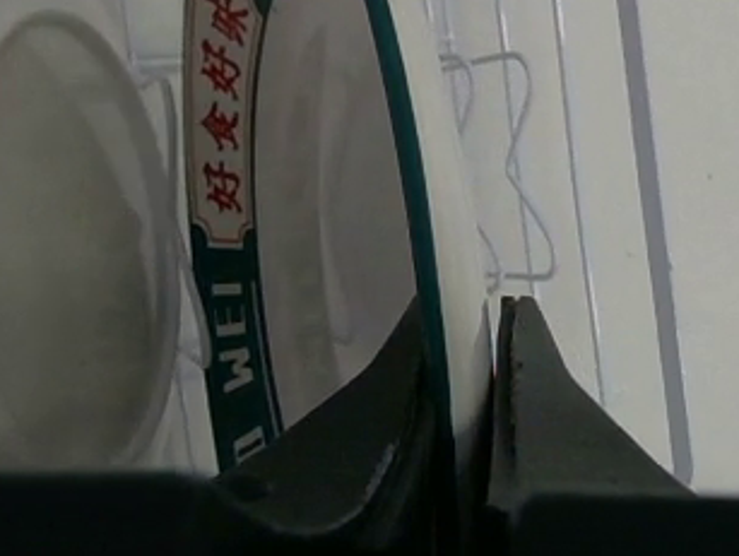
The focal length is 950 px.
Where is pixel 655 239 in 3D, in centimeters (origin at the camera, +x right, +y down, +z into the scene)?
(15.2, -2.0, 48.5)

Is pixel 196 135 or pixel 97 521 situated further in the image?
pixel 196 135

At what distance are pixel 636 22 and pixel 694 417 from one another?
0.712ft

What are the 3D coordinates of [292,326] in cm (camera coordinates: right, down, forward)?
(-1.7, 1.1, 22.5)

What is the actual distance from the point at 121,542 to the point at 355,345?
0.558 ft

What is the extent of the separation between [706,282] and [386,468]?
462 mm

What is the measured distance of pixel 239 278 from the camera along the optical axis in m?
0.226

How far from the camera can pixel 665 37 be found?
48.5 cm

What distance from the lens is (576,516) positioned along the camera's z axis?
0.126 ft

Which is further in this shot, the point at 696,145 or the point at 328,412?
the point at 696,145

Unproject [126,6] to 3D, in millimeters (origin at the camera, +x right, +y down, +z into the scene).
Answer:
(-84, -96, 340)

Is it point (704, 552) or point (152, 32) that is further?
point (152, 32)

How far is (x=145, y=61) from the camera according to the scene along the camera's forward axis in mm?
343

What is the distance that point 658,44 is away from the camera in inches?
18.96

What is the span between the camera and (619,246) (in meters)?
0.472

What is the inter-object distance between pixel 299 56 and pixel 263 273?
0.053m

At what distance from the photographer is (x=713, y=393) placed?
513 mm

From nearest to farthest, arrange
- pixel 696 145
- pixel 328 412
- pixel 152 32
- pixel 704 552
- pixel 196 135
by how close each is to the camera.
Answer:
1. pixel 704 552
2. pixel 328 412
3. pixel 196 135
4. pixel 152 32
5. pixel 696 145

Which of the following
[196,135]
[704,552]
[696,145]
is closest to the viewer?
[704,552]

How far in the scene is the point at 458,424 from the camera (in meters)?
0.101

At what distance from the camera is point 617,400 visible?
474 millimetres

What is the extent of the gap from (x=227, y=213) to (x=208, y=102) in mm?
26
